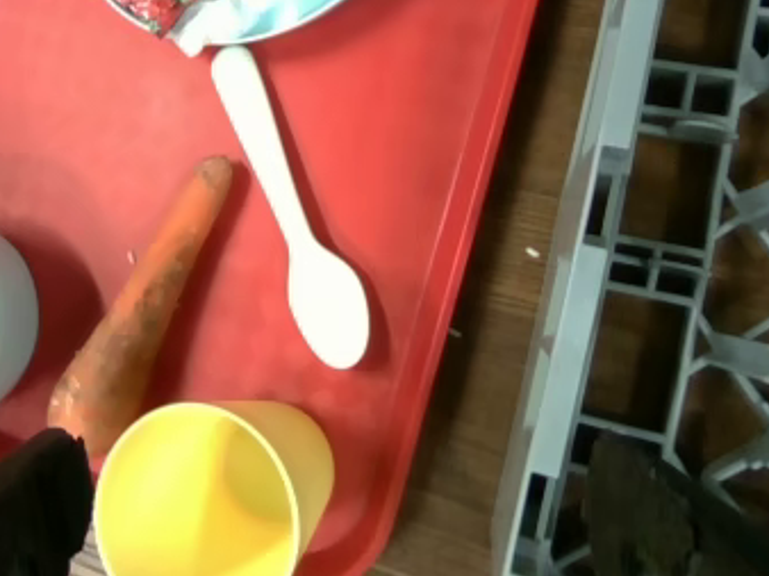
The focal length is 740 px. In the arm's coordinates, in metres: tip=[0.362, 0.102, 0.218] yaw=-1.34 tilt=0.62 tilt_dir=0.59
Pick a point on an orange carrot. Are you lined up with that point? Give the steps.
Orange carrot: at (98, 392)
Going straight down, the gripper lands at: (463, 355)
Gap right in the image ≈ -0.153 m
Gap up in the image ≈ -0.017 m
Image right, in the arm's axes = (cos(yaw), sin(yaw)) = (cos(-1.34), sin(-1.34)) = (0.229, -0.973)
Image up, in the arm's axes = (-sin(yaw), cos(yaw)) = (0.973, 0.229)
Move = gap right · image right + gap up · image up = -0.153 · (0.229, -0.973) + (-0.017) · (0.973, 0.229) = (-0.052, 0.145) m
Goal = tip + move = (0.362, 0.102) + (-0.052, 0.145) = (0.310, 0.247) m
Length of the move = √((-0.052)² + 0.145²) = 0.154 m
Lined up (within 0.02 m)? 0.154 ≥ 0.02, so no
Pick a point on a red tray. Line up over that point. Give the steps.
Red tray: at (69, 117)
Going straight down, the gripper lands at: (463, 355)
Gap right in the image ≈ -0.199 m
Gap up in the image ≈ 0.115 m
Image right, in the arm's axes = (cos(yaw), sin(yaw)) = (cos(-1.34), sin(-1.34)) = (0.229, -0.973)
Image up, in the arm's axes = (-sin(yaw), cos(yaw)) = (0.973, 0.229)
Move = gap right · image right + gap up · image up = -0.199 · (0.229, -0.973) + 0.115 · (0.973, 0.229) = (0.066, 0.220) m
Goal = tip + move = (0.362, 0.102) + (0.066, 0.220) = (0.428, 0.322) m
Length of the move = √(0.066² + 0.220²) = 0.230 m
Lined up to begin with (within 0.02 m)? 0.230 ≥ 0.02, so no
